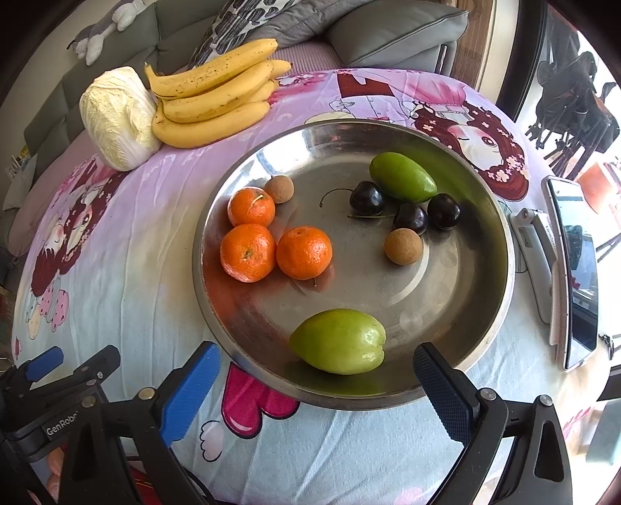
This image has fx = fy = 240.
<question>The small brown longan at (278, 188) from the table at (117, 280), distance?
a. 9 cm
b. 4 cm
c. 2 cm
d. 19 cm</question>
<answer>d.</answer>
<question>The round steel tray at (485, 311) vs the small brown longan at (278, 188), which is nearer the lens?
a. the round steel tray
b. the small brown longan</question>
<answer>a.</answer>
<question>Does the camera see the table at (117, 280) at a greater distance than the surface at (377, 451)?
a. No
b. Yes</question>
<answer>b.</answer>
<question>depth from camera for the surface at (170, 213)
a. 183 cm
b. 43 cm
c. 89 cm
d. 21 cm</question>
<answer>d.</answer>
<question>Checking: how far is the green fruit at (339, 341) from my camera right now?
a. 12 cm
b. 2 cm
c. 3 cm
d. 6 cm</question>
<answer>a.</answer>
<question>How much distance separates the camera from the surface at (322, 100)?
a. 76 cm
b. 26 cm
c. 130 cm
d. 45 cm</question>
<answer>b.</answer>
